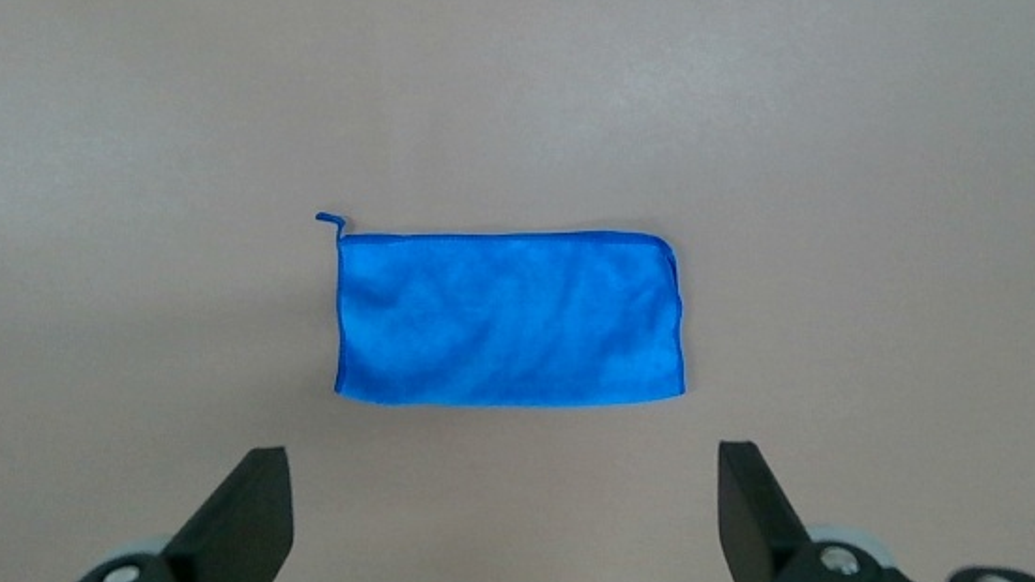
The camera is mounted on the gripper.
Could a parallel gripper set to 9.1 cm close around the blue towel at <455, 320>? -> no
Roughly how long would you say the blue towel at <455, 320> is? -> roughly 29.1 cm
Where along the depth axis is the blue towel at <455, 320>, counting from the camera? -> roughly 61.9 cm
